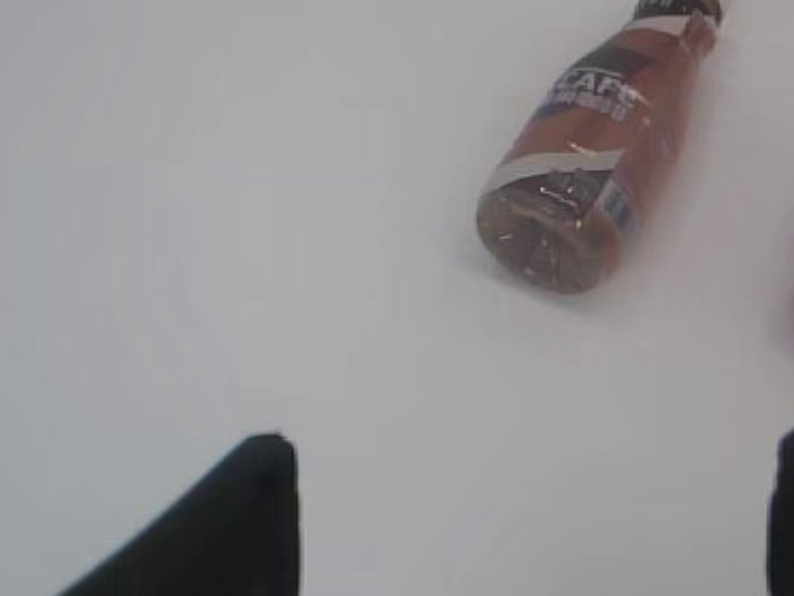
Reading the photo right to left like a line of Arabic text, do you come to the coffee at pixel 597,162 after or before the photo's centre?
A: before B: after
A
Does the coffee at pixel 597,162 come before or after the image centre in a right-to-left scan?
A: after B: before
B
